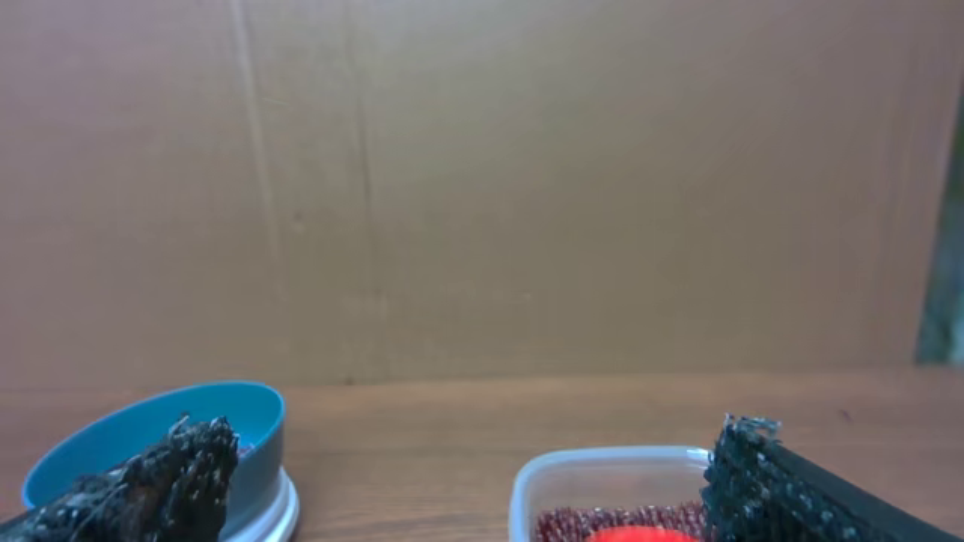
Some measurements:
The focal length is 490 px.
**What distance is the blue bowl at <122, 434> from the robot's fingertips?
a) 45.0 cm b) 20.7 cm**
a)

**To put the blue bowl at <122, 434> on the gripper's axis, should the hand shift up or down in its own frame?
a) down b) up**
a)

